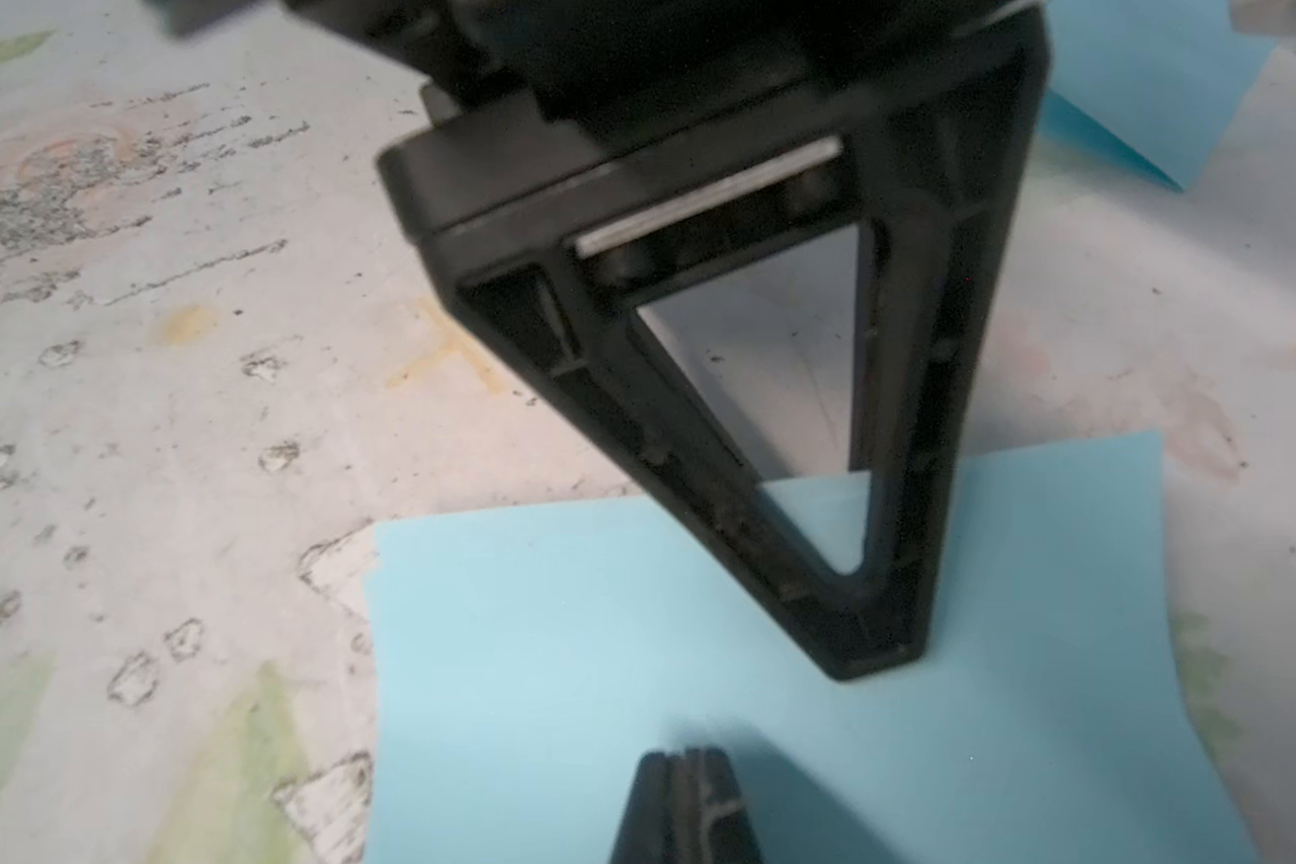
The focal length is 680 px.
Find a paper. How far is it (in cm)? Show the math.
Pixel: (984, 785)
Edge pixels: (376, 762), (1174, 669)
Span in the image = sqrt((1174 - 376)^2 + (762 - 669)^2) = 803 px
Physical span: about 12.5 cm
Depth = focal length * physical span / span in the image = 680 * 12.5 / 803 = 10.6 cm
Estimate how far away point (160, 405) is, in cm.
14.4
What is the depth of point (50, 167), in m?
0.19
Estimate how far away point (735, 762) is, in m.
0.10
